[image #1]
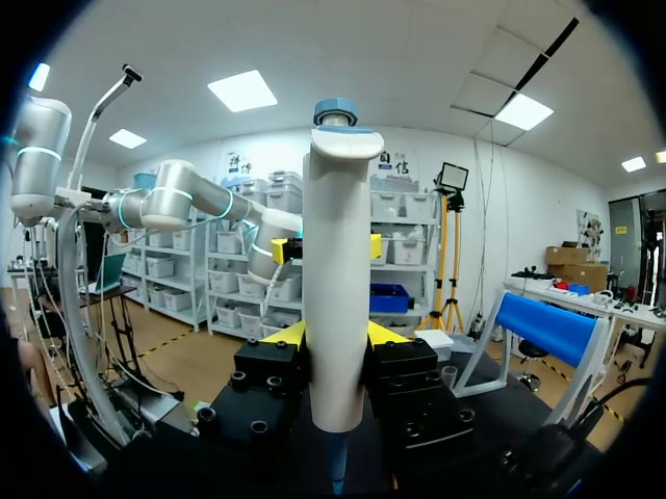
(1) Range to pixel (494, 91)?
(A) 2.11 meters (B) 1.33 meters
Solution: (B)
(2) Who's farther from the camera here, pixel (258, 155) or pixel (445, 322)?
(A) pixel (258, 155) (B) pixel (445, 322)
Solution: (A)
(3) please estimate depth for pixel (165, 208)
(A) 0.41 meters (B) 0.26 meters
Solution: (A)
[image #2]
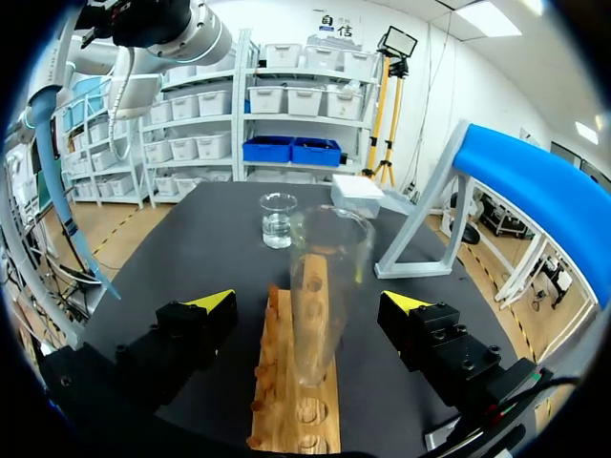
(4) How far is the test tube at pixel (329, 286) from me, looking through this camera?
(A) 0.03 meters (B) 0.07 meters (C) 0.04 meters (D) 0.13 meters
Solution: (B)
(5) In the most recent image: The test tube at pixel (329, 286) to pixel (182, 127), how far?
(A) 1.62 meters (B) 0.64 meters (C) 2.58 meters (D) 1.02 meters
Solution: (C)
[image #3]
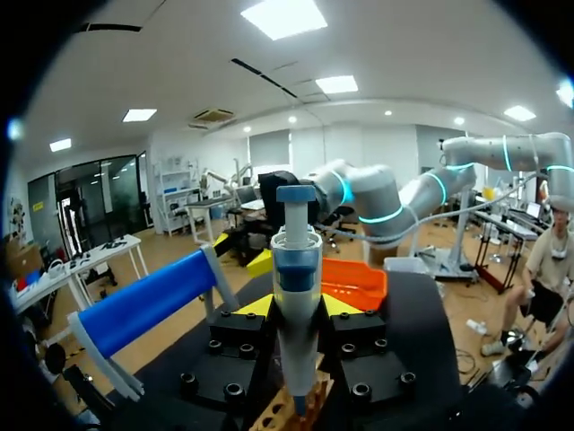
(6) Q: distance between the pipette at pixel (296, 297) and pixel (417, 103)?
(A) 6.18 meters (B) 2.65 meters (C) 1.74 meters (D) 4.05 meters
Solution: (D)
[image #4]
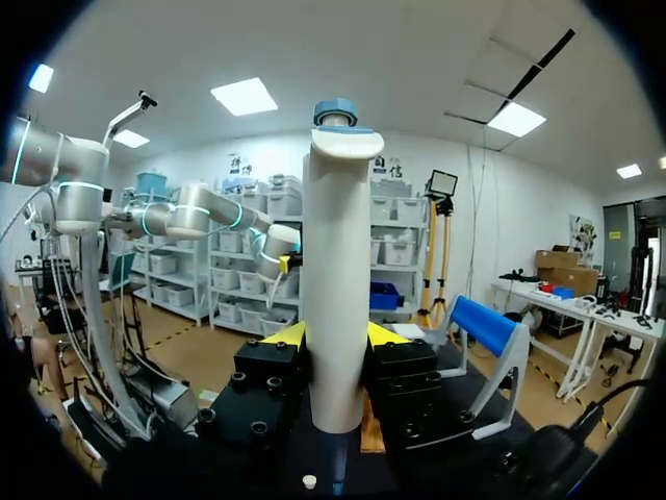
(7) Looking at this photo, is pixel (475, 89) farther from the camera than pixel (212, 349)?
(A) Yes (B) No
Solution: (B)
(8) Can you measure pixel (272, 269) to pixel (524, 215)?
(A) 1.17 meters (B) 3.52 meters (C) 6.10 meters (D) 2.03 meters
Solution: (B)
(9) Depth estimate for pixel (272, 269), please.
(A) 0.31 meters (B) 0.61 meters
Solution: (B)
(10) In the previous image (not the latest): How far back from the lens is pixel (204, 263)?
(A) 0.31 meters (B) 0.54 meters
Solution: (A)
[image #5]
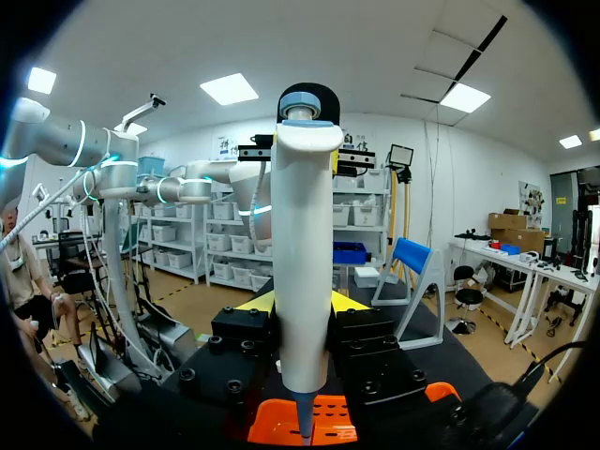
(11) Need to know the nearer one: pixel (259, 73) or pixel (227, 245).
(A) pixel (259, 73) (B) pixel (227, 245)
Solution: (A)
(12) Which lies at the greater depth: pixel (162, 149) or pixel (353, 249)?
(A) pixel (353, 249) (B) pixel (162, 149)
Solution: (B)
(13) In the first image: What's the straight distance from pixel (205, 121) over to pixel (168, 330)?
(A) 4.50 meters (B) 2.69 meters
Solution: (B)
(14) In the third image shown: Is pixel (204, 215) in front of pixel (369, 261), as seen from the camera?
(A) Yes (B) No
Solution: (B)
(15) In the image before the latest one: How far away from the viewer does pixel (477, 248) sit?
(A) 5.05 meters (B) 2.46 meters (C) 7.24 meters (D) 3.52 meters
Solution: (B)
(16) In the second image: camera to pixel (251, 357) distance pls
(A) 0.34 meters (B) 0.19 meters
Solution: (B)
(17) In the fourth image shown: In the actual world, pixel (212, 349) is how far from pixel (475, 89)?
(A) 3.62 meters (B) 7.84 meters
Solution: (A)
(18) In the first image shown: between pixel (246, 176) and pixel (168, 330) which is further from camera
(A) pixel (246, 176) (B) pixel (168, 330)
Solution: (A)
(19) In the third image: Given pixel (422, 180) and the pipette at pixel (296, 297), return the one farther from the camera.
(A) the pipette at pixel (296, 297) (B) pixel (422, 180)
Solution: (B)
